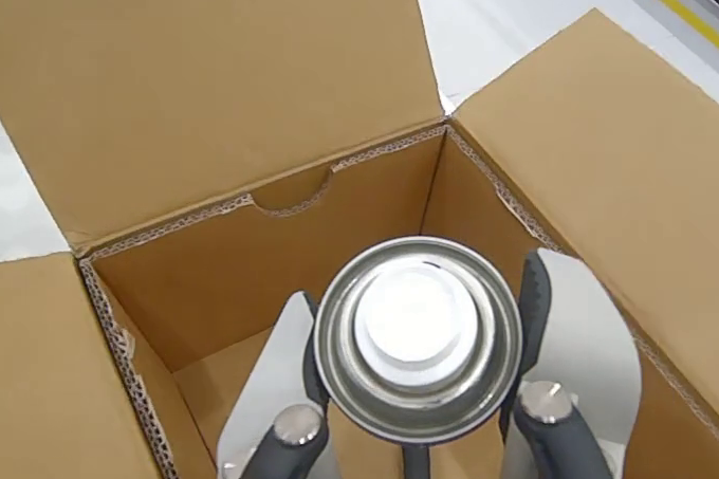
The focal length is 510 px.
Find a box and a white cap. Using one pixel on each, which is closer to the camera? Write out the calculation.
Box: at (228, 117), depth ~ 26.5 cm
White cap: at (417, 323), depth ~ 9.6 cm
Depths: 9.6 < 26.5
Closer to the camera: white cap
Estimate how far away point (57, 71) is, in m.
0.225
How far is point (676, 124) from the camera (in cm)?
28.8
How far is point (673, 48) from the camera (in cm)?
186.1
